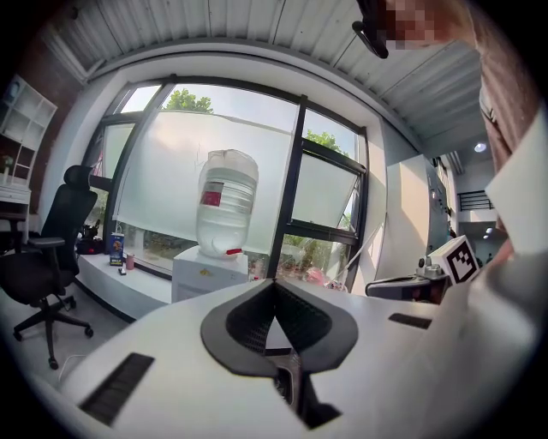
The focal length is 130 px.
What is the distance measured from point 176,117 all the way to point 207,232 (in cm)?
140.5

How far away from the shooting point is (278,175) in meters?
1.15

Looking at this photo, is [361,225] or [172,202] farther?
[361,225]

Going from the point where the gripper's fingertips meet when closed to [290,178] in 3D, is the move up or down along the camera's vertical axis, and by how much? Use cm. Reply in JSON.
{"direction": "up", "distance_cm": 39.1}

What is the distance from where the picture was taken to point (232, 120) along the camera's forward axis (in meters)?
1.08

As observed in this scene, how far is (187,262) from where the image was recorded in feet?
1.38

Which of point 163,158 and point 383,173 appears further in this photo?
point 383,173

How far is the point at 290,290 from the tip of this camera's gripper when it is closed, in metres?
0.03

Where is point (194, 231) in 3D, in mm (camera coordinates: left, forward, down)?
(660, 1004, 114)

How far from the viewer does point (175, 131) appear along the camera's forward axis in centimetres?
96.4

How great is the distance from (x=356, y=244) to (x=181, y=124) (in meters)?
2.23

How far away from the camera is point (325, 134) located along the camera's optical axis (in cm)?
128.3

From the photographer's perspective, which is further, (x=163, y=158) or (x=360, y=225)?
(x=360, y=225)

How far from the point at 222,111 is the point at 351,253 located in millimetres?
2063

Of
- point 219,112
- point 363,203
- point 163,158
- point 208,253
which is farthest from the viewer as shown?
point 363,203

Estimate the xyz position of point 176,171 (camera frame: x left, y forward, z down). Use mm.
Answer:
(858, 974, -410)

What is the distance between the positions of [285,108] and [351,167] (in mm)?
994

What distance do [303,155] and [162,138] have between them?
1440 millimetres

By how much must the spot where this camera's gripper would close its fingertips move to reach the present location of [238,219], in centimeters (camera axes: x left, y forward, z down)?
(15.0, 42.0, -4.4)

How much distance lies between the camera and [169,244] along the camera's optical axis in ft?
3.17

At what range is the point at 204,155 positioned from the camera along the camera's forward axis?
102.6 centimetres

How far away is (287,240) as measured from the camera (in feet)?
3.98

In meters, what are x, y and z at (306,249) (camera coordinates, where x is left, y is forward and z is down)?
(-0.350, 1.275, 0.321)

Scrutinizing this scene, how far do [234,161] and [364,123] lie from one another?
188.2 cm

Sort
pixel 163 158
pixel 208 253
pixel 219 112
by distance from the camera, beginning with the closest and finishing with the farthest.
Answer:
pixel 208 253 → pixel 163 158 → pixel 219 112

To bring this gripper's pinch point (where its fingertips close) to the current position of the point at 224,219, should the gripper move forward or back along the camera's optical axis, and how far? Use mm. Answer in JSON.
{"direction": "forward", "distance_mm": 385}

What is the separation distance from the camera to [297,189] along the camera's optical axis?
3.891 feet
